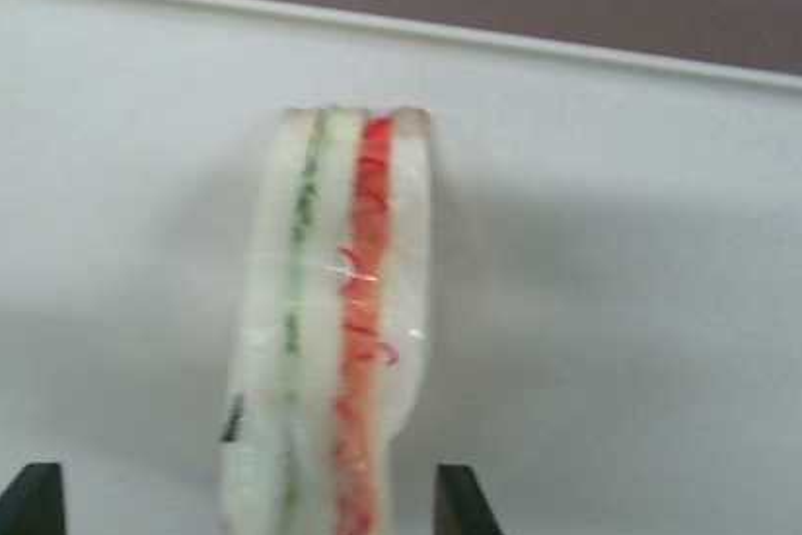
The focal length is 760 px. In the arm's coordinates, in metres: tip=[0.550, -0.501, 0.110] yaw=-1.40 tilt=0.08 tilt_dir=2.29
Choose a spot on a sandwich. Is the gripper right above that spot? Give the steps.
Sandwich: pixel (331, 392)
Going straight down, the gripper lands at: (272, 417)
Error right in the image ≈ 0.015 m
Error up in the image ≈ 0.006 m
Image right, in the arm's axes = (cos(yaw), sin(yaw)) = (cos(-1.40), sin(-1.40)) = (0.170, -0.985)
Image up, in the arm's axes = (-sin(yaw), cos(yaw)) = (0.985, 0.170)
Move = error right × image right + error up × image up = 0.015 × (0.170, -0.985) + 0.006 × (0.985, 0.170) = (0.008, -0.014) m
Target = tip + move = (0.550, -0.501) + (0.008, -0.014) = (0.558, -0.515) m
Length of the move = √(0.008² + (-0.014)²) = 0.016 m
Lined up (within 0.02 m)? 0.016 < 0.02, so yes
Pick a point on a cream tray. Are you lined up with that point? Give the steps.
Cream tray: pixel (34, 195)
Going straight down, the gripper lands at: (272, 417)
Error right in the image ≈ -0.091 m
Error up in the image ≈ 0.048 m
Image right, in the arm's axes = (cos(yaw), sin(yaw)) = (cos(-1.40), sin(-1.40)) = (0.170, -0.985)
Image up, in the arm's axes = (-sin(yaw), cos(yaw)) = (0.985, 0.170)
Move = error right × image right + error up × image up = -0.091 × (0.170, -0.985) + 0.048 × (0.985, 0.170) = (0.032, 0.098) m
Target = tip + move = (0.550, -0.501) + (0.032, 0.098) = (0.582, -0.403) m
Length of the move = √(0.032² + 0.098²) = 0.103 m
Lined up (within 0.02 m)? 0.103 ≥ 0.02, so no
